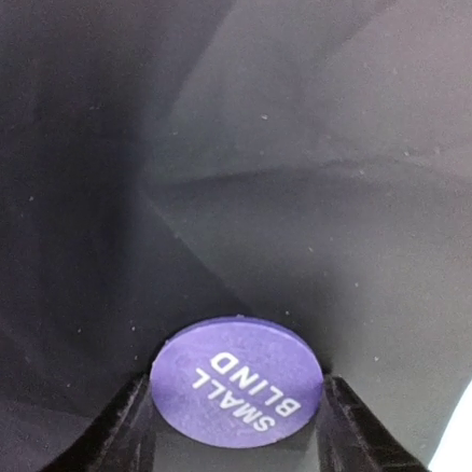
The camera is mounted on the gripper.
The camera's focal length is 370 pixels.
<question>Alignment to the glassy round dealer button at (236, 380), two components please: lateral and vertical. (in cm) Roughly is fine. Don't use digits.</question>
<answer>Zero centimetres left / one centimetre up.</answer>
